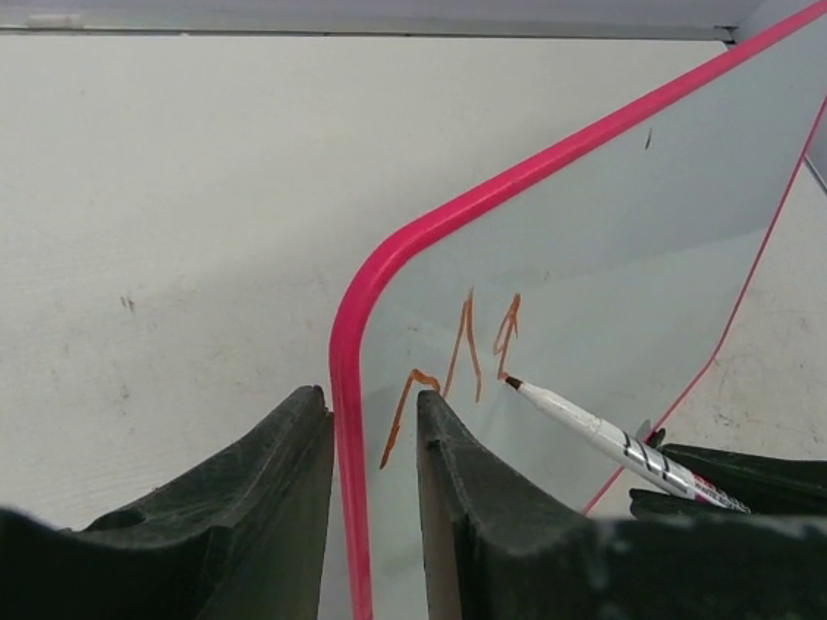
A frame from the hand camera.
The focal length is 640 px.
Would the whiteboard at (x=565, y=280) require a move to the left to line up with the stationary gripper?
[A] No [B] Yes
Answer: [B]
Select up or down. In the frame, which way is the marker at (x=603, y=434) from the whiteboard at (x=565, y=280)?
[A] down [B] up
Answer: [A]
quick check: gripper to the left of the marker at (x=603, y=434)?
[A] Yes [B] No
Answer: [A]
